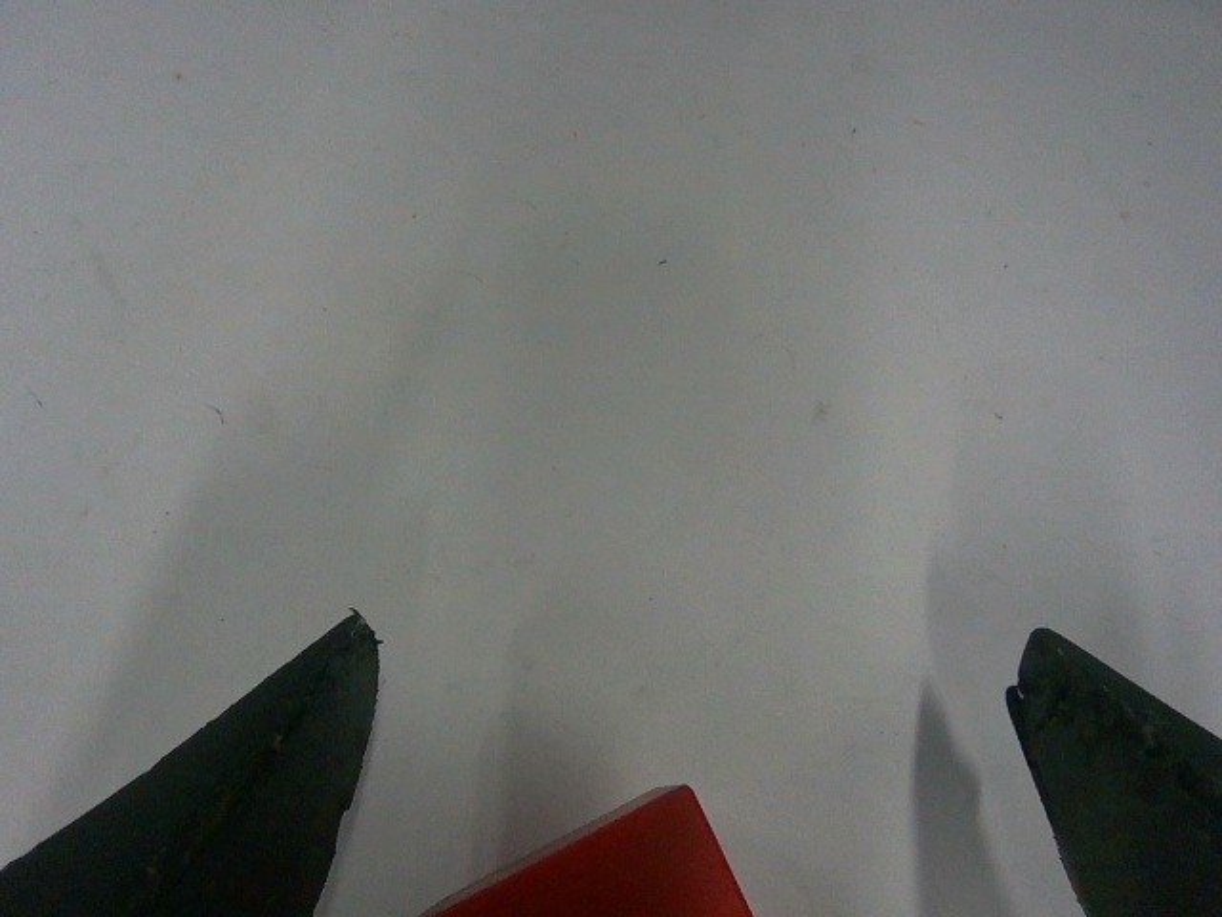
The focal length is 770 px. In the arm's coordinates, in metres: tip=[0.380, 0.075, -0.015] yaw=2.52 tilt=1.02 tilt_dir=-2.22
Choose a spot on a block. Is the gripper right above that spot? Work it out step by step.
Block: pixel (623, 864)
Where the gripper would land: (676, 687)
Offset right in the image: about -0.009 m
Offset up in the image: about -0.025 m
Image right, in the arm's axes = (cos(yaw), sin(yaw)) = (cos(2.52), sin(2.52)) = (-0.813, 0.582)
Image up, in the arm's axes = (-sin(yaw), cos(yaw)) = (-0.582, -0.813)
Move = offset right * image right + offset up * image up = -0.009 * (-0.813, 0.582) + (-0.025) * (-0.582, -0.813) = (0.022, 0.015) m
Goal = tip + move = (0.380, 0.075) + (0.022, 0.015) = (0.402, 0.090) m
Distance to move = sqrt(0.022^2 + 0.015^2) = 0.027 m
Lined up (within 0.02 m)? 0.027 >= 0.02, so no
